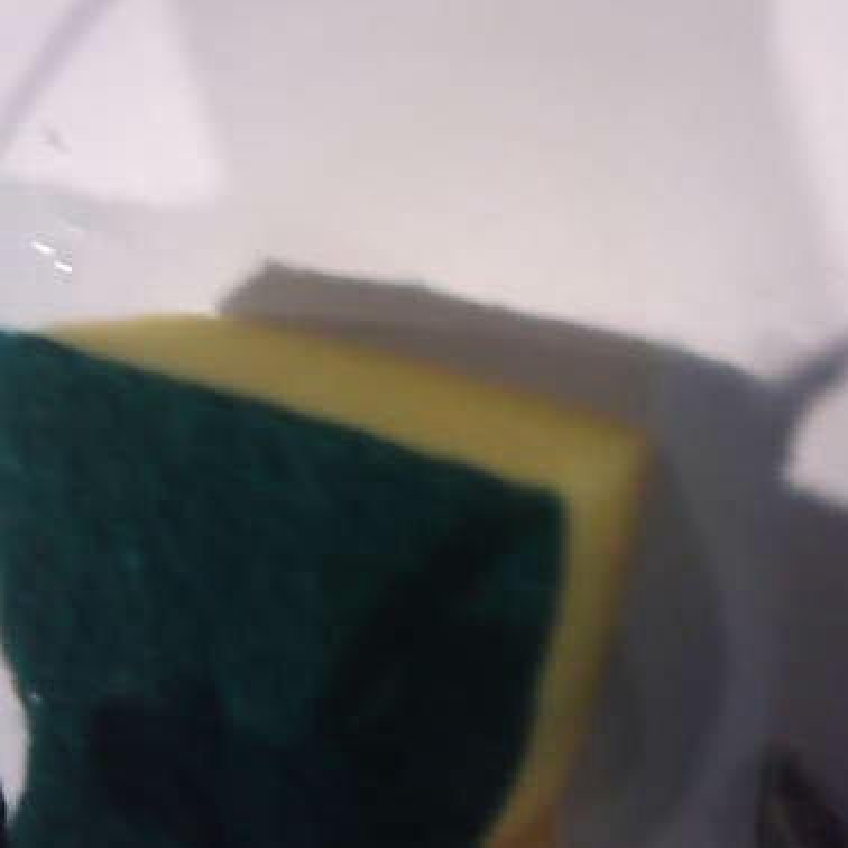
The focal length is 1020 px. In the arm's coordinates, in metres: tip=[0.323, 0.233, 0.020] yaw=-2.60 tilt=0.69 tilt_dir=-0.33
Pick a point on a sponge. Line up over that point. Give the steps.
Sponge: pixel (290, 600)
Where the gripper would land: (384, 768)
Gap right in the image ≈ -0.003 m
Gap up in the image ≈ 0.018 m
Image right, in the arm's axes = (cos(yaw), sin(yaw)) = (cos(-2.60), sin(-2.60)) = (-0.857, -0.516)
Image up, in the arm's axes = (-sin(yaw), cos(yaw)) = (0.516, -0.857)
Move = gap right · image right + gap up · image up = -0.003 · (-0.857, -0.516) + 0.018 · (0.516, -0.857) = (0.012, -0.014) m
Goal = tip + move = (0.323, 0.233) + (0.012, -0.014) = (0.335, 0.219) m
Distance to move = √(0.012² + (-0.014)²) = 0.018 m
Lined up before moving (within 0.02 m)? 0.018 < 0.02, so yes
